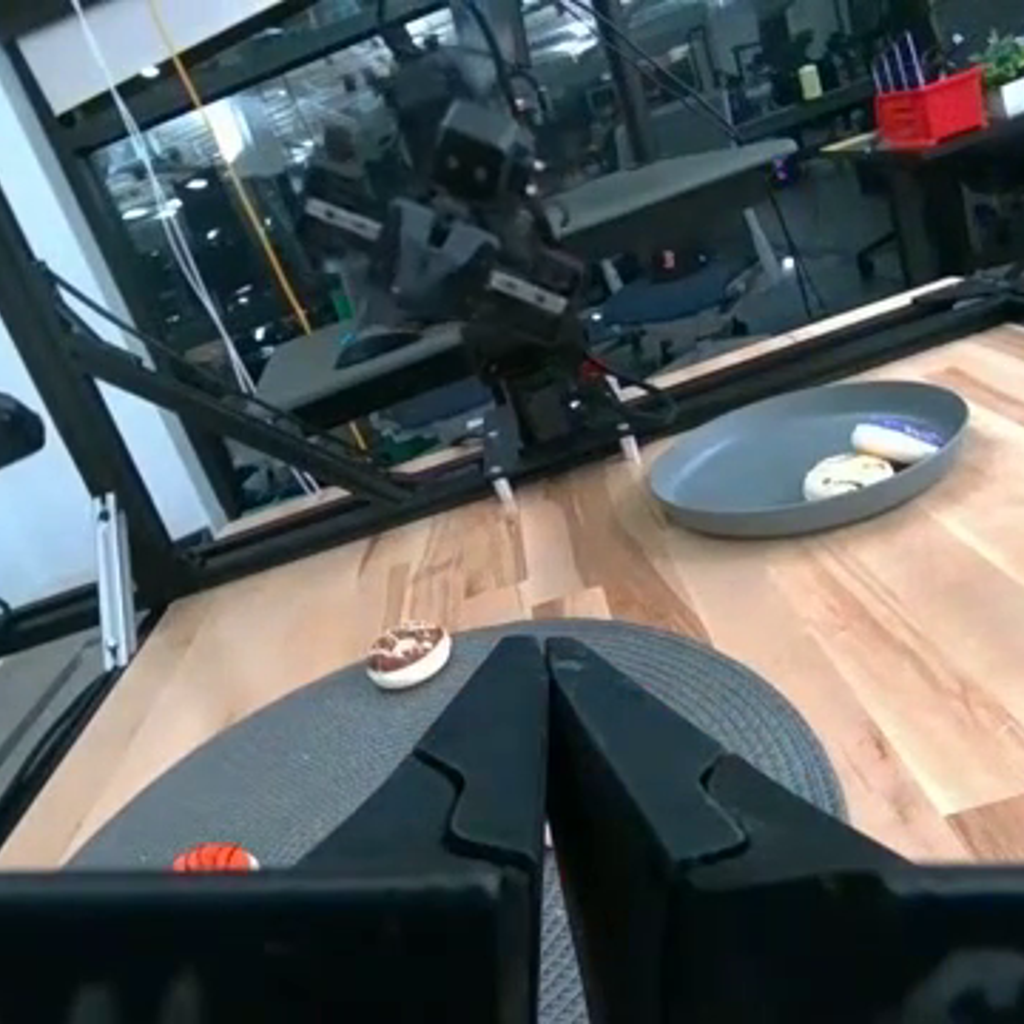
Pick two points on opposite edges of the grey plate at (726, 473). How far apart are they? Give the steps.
True span ≈ 18.8 cm
Opposite edges: (654, 499), (966, 421)
Span in pixels = √((966 − 654)² + (499 − 421)²) = 322 px
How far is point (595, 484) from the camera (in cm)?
70.2
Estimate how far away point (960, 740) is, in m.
0.331
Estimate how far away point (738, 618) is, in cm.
45.8
